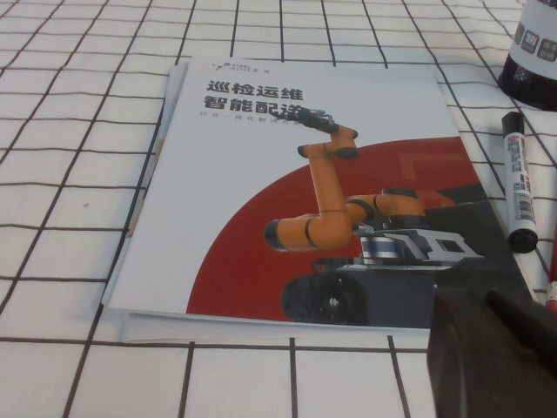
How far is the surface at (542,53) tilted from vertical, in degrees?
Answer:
1
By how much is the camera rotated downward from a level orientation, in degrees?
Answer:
40
